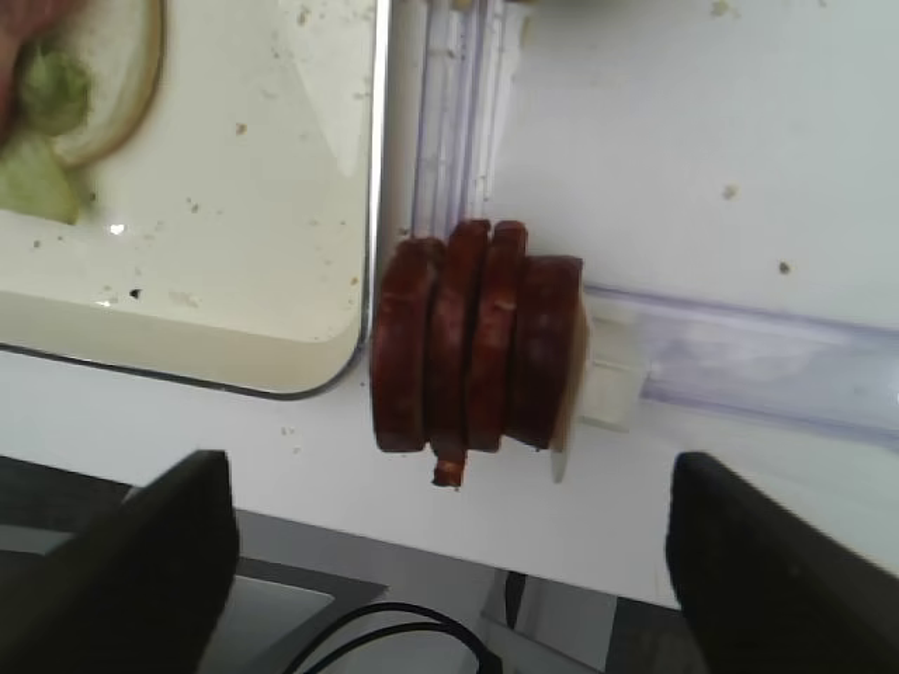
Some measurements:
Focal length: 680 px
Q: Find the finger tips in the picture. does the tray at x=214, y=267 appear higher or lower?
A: higher
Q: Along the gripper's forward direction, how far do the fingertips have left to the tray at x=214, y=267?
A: approx. 11.9 centimetres
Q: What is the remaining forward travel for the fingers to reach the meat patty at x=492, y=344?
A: approx. 3.9 centimetres
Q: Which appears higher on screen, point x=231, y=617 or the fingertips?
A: the fingertips
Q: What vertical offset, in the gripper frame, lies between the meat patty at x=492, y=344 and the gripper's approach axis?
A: up: 1.3 centimetres
